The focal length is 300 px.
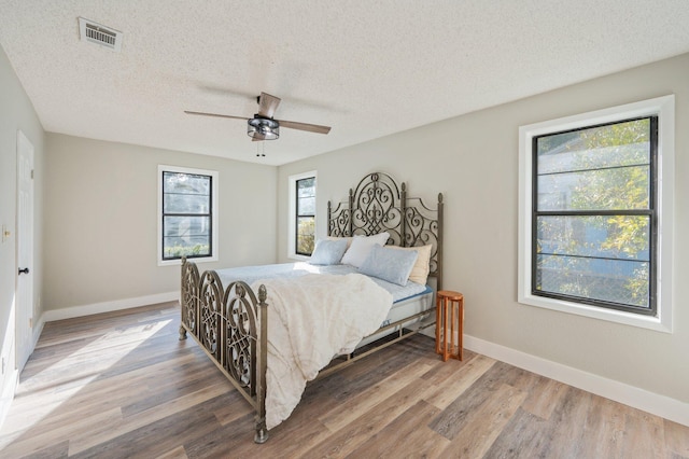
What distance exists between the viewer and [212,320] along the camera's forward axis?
2.60m

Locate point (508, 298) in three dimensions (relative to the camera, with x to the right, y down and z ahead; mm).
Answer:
(1622, 686, 2918)

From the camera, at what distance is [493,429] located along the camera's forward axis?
200 centimetres

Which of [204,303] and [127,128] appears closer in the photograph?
[204,303]

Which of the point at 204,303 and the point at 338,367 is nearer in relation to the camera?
the point at 338,367

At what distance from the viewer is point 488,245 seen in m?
3.05

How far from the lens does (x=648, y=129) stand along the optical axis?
2279mm

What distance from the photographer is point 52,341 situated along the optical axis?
3301mm

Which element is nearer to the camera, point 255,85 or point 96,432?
point 96,432

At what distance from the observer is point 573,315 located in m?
2.55

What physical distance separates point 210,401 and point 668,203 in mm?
3637

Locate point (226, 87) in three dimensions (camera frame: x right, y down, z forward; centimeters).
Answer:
(-104, -125, 261)

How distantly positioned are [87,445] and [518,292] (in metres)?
3.47

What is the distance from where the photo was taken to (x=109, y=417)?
6.75 ft

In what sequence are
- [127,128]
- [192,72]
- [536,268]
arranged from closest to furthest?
1. [192,72]
2. [536,268]
3. [127,128]

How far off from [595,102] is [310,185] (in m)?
4.22

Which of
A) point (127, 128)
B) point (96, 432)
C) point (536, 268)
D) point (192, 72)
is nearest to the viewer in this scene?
point (96, 432)

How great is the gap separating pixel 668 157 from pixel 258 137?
3.25 meters

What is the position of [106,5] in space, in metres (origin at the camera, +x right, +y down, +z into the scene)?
(-1.31, -1.23, 1.62)

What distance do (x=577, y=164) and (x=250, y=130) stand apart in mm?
2969

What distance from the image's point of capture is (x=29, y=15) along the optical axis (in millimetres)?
1708

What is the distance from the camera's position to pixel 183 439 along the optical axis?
73.3 inches

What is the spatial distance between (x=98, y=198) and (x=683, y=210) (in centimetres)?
634
